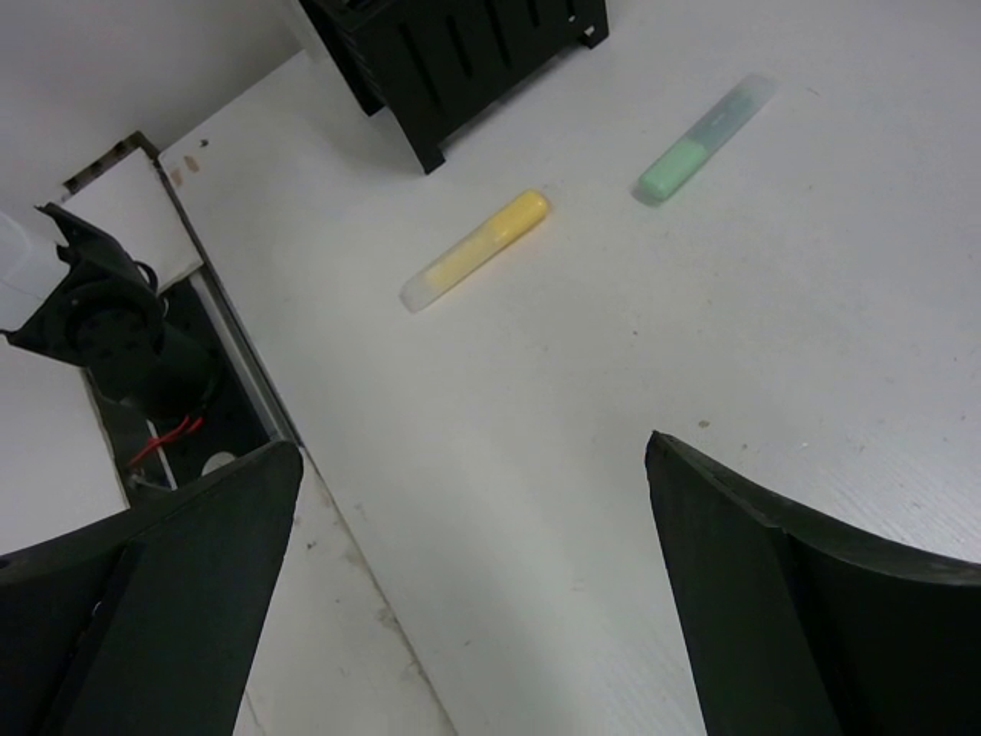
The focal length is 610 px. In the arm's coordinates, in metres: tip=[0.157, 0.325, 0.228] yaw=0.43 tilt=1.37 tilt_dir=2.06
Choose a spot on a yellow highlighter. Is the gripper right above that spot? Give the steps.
Yellow highlighter: pixel (475, 250)
Where the gripper would land: (588, 580)
Error right in the picture ≈ -0.057 m
Error up in the picture ≈ 0.218 m
Picture right, in the arm's axes = (cos(yaw), sin(yaw)) = (cos(0.43), sin(0.43)) = (0.909, 0.417)
Picture up, in the arm's axes = (-sin(yaw), cos(yaw)) = (-0.417, 0.909)
Move = error right × picture right + error up × picture up = -0.057 × (0.909, 0.417) + 0.218 × (-0.417, 0.909) = (-0.143, 0.174) m
Goal = tip + move = (0.157, 0.325) + (-0.143, 0.174) = (0.014, 0.499) m
Distance to move = √((-0.143)² + 0.174²) = 0.225 m
Lined up (within 0.02 m)? 0.225 ≥ 0.02, so no
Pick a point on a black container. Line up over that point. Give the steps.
Black container: pixel (460, 39)
Where the gripper would land: (588, 580)
Error right in the picture ≈ -0.046 m
Error up in the picture ≈ 0.340 m
Picture right, in the arm's axes = (cos(yaw), sin(yaw)) = (cos(0.43), sin(0.43)) = (0.909, 0.417)
Picture up, in the arm's axes = (-sin(yaw), cos(yaw)) = (-0.417, 0.909)
Move = error right × picture right + error up × picture up = -0.046 × (0.909, 0.417) + 0.340 × (-0.417, 0.909) = (-0.184, 0.290) m
Goal = tip + move = (0.157, 0.325) + (-0.184, 0.290) = (-0.027, 0.615) m
Distance to move = √((-0.184)² + 0.290²) = 0.343 m
Lined up already (within 0.02 m)? 0.343 ≥ 0.02, so no
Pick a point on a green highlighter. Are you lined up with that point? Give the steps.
Green highlighter: pixel (705, 138)
Where the gripper would land: (588, 580)
Error right in the picture ≈ 0.104 m
Error up in the picture ≈ 0.273 m
Picture right, in the arm's axes = (cos(yaw), sin(yaw)) = (cos(0.43), sin(0.43)) = (0.909, 0.417)
Picture up, in the arm's axes = (-sin(yaw), cos(yaw)) = (-0.417, 0.909)
Move = error right × picture right + error up × picture up = 0.104 × (0.909, 0.417) + 0.273 × (-0.417, 0.909) = (-0.019, 0.292) m
Goal = tip + move = (0.157, 0.325) + (-0.019, 0.292) = (0.138, 0.617) m
Distance to move = √((-0.019)² + 0.292²) = 0.293 m
Lined up (within 0.02 m)? 0.293 ≥ 0.02, so no
